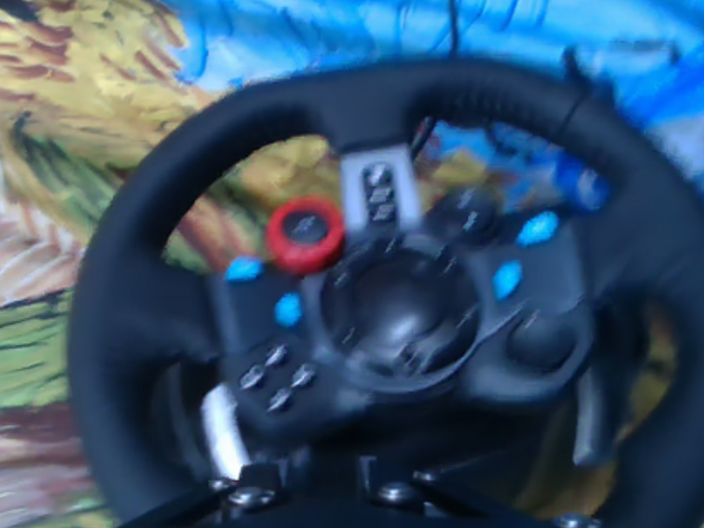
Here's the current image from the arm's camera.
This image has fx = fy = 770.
(1) From the viewpoint of this shot, is the surface at [586, 376] under 14 cm away? Format: JSON
Solution: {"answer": false}
(2) dist the surface at [665, 375] to the surface at [417, 443], in cm? Format: JSON
Solution: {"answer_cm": 25.5}
(3) Could you work out the distance between the surface at [146, 318] and the surface at [484, 245], in cm? Format: JSON
Solution: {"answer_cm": 14.6}
(4) how far is it the surface at [482, 381] to the surface at [322, 115]
In cm, please. Format: JSON
Solution: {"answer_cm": 14.6}
(5) Work out how far the surface at [665, 375] is from the camera's viewpoint. In cm, please. Format: JSON
Solution: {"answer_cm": 53.1}
(6) Depth comparison between the surface at [482, 381] and the surface at [322, 115]: which is farther? Format: JSON
Solution: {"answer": "surface at [322, 115]"}
(7) what depth is the surface at [146, 318] at
In cm, please. Format: JSON
Solution: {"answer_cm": 30.8}
(8) I want to know how far the surface at [484, 245] is from the camera. In cm, please. Format: JSON
Solution: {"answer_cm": 33.6}
